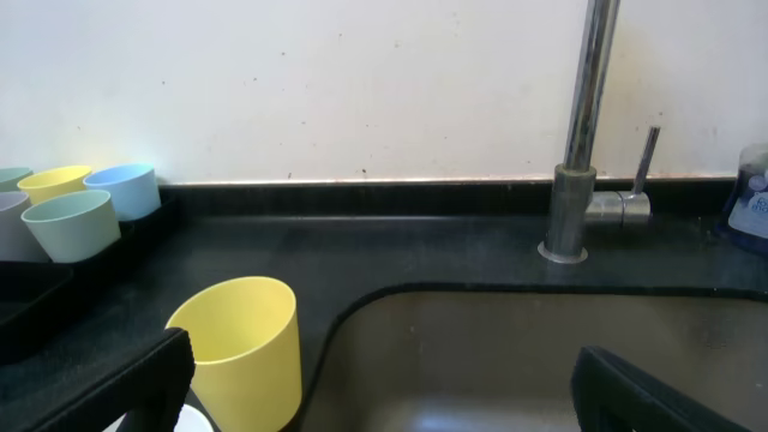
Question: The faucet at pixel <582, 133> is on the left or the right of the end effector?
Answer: right

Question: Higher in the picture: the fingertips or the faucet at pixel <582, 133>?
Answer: the faucet at pixel <582, 133>

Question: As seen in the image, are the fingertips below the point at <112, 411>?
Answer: no

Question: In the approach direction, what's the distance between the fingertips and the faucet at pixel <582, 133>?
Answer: around 27.3 centimeters

